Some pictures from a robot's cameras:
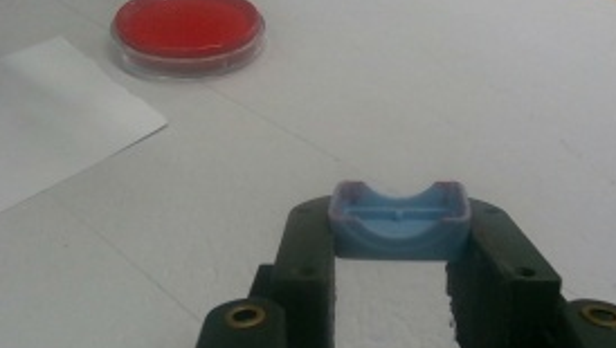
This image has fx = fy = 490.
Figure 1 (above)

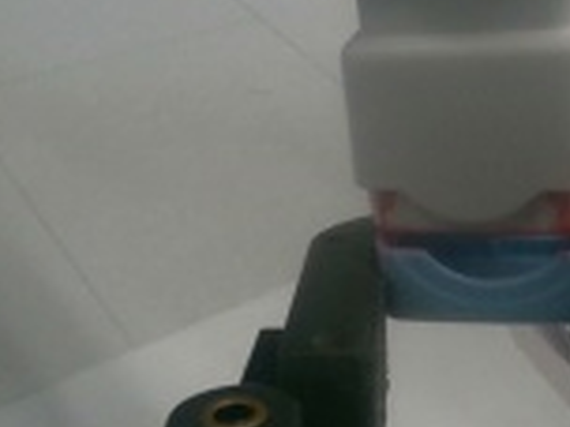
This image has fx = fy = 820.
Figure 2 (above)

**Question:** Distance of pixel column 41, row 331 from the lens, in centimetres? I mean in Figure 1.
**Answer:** About 15.2 centimeters

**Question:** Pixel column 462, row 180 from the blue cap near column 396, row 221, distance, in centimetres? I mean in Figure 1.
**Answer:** About 13.8 centimeters

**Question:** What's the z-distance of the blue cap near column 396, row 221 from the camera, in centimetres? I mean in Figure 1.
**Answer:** About 8.0 centimeters

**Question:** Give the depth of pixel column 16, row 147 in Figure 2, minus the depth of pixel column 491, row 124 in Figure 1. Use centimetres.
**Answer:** -3.2 centimeters

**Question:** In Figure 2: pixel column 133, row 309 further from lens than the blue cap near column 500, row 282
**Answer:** Yes

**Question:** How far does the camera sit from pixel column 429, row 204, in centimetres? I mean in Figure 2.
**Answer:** About 8.4 centimeters

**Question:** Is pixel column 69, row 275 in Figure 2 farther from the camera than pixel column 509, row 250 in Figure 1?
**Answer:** Yes

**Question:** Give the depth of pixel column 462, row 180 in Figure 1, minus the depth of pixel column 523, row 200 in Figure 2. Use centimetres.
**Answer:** 12.6 centimeters

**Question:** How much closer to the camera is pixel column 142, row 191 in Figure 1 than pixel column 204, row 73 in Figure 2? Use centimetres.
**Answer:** 3.8 centimeters

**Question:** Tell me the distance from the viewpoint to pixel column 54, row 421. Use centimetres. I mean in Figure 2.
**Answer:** About 15.0 centimeters

